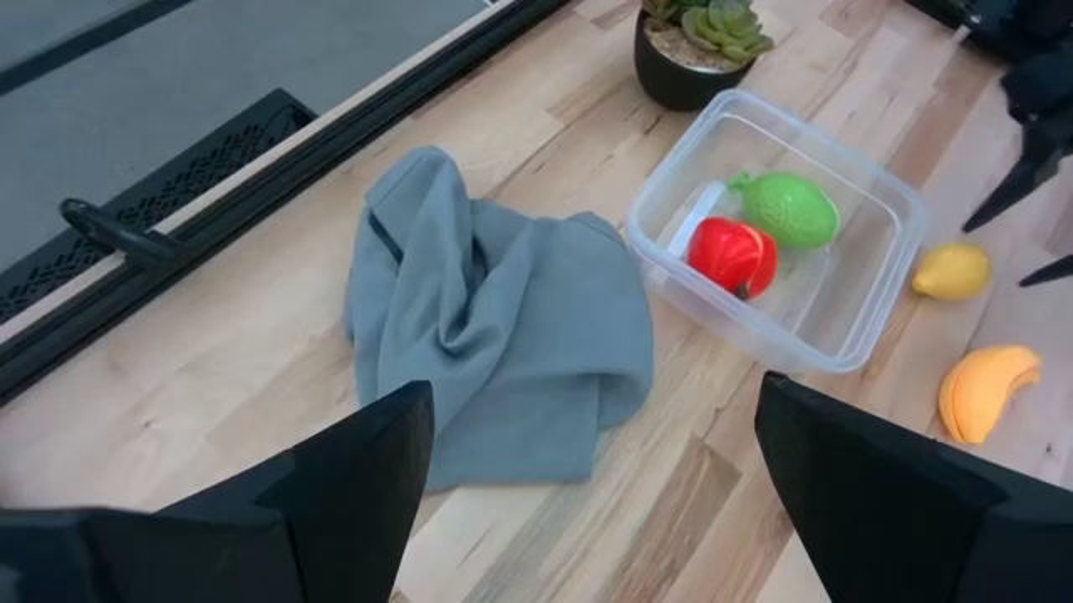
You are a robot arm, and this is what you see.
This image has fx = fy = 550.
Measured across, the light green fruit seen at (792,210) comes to 6.4cm.
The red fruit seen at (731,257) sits 35.2cm from the camera.
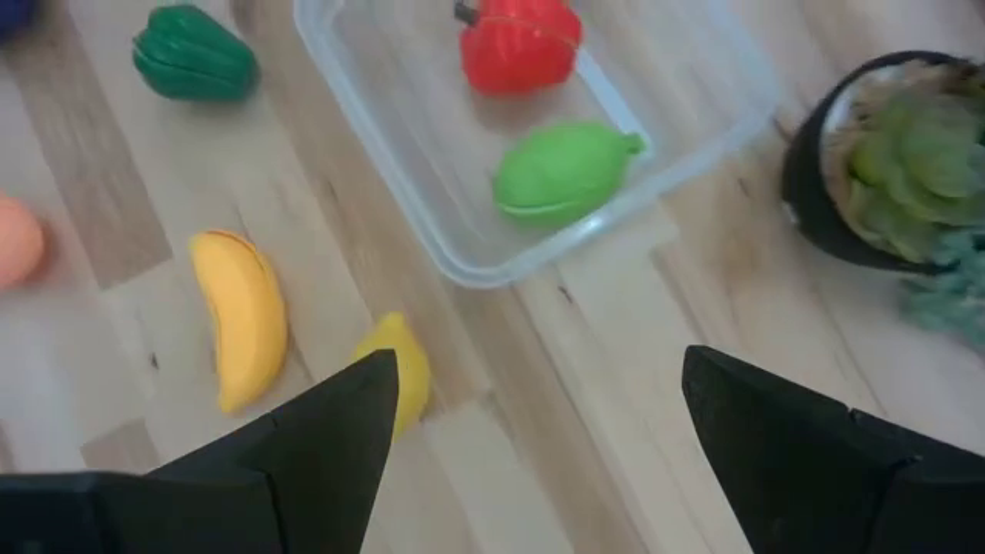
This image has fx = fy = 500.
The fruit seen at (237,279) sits 25.3cm from the camera.
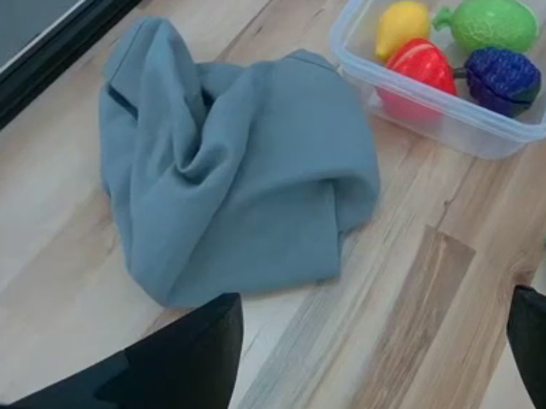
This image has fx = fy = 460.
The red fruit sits 33.4cm from the camera.
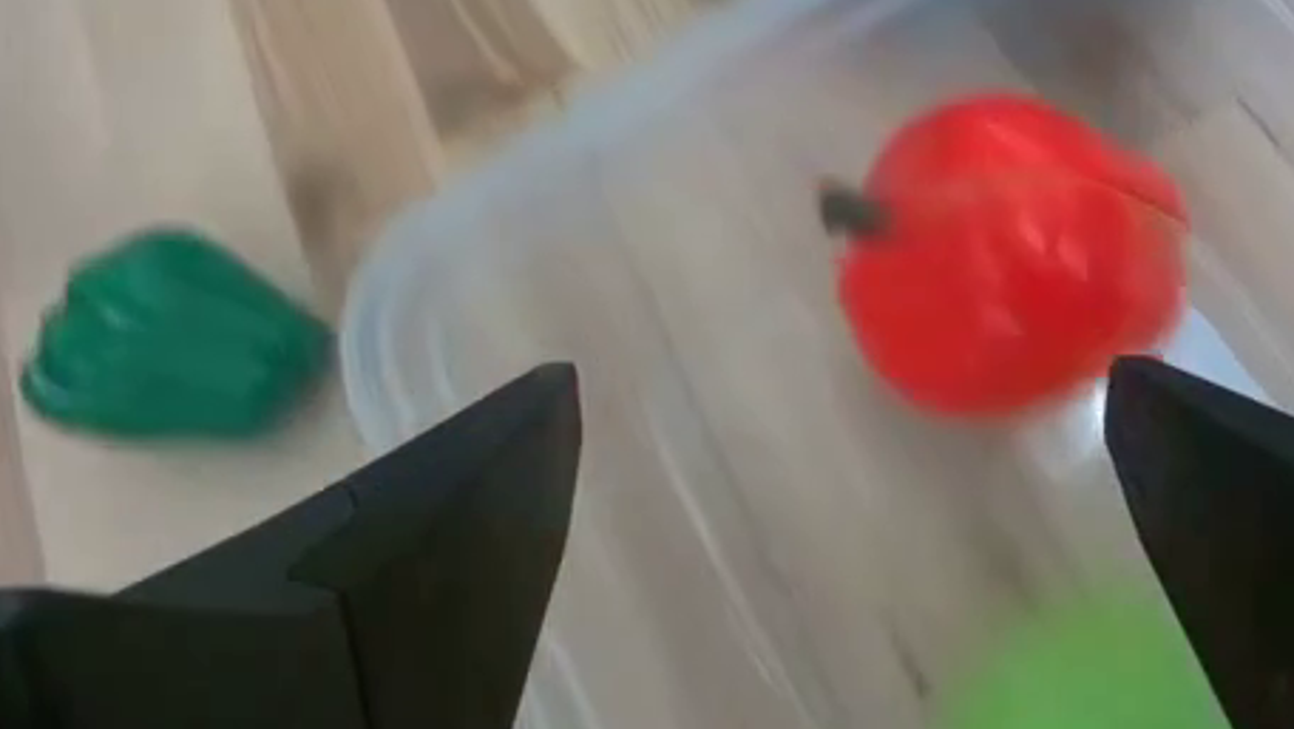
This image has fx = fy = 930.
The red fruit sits 14.7cm from the camera.
